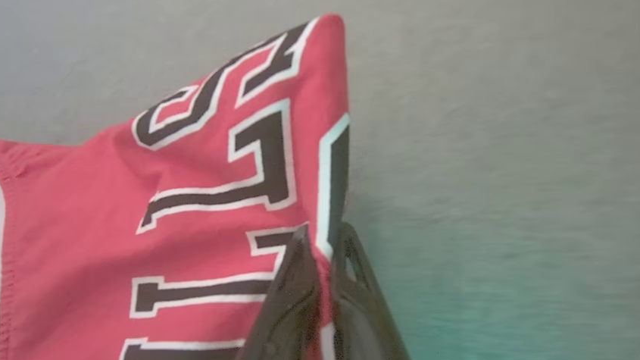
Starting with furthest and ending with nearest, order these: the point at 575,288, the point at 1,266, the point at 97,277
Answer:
the point at 1,266
the point at 97,277
the point at 575,288

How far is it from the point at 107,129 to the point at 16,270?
0.084 metres

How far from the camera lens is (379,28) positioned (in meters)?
0.202

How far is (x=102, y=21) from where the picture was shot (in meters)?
0.276

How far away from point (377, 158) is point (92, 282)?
137mm

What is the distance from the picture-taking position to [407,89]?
177mm

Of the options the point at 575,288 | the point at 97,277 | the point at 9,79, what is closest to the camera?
the point at 575,288

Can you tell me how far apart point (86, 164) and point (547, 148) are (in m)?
0.219

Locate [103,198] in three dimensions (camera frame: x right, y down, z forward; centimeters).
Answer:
(-10.7, 0.9, 18.3)

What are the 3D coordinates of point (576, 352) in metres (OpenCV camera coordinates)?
(0.083, 0.056, 0.116)

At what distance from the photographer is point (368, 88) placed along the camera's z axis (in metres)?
0.182

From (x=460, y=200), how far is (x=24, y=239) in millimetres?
212

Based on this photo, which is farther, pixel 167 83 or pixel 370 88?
pixel 167 83

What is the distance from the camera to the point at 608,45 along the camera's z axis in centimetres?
16.8

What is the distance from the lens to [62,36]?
27.9 cm

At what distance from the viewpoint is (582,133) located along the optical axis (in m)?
0.150

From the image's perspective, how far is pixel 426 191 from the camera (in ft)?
0.494

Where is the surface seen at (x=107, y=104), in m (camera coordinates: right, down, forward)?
(-0.125, -0.044, 0.221)

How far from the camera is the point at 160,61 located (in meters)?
0.231

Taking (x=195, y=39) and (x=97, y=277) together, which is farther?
(x=195, y=39)

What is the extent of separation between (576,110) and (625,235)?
0.181 feet

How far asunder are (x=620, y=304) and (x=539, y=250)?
2.9 centimetres
